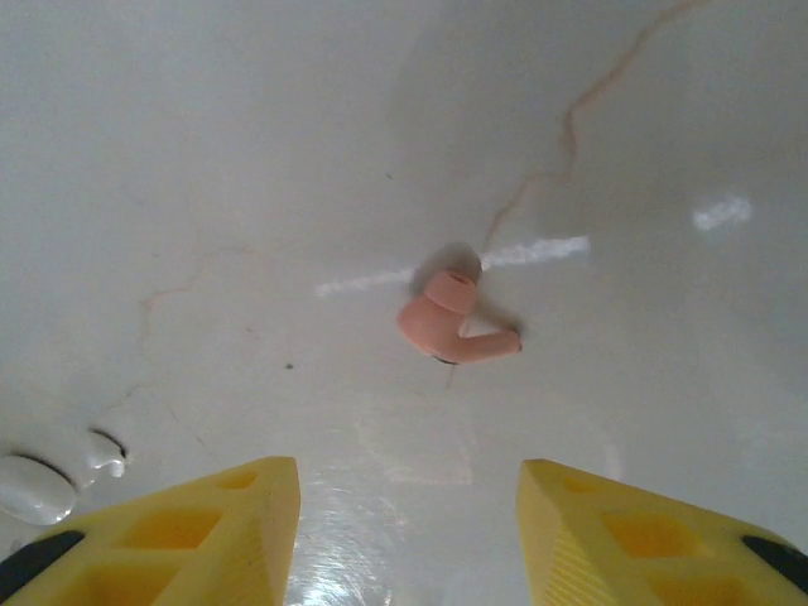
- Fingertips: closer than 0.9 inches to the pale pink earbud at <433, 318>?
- No.
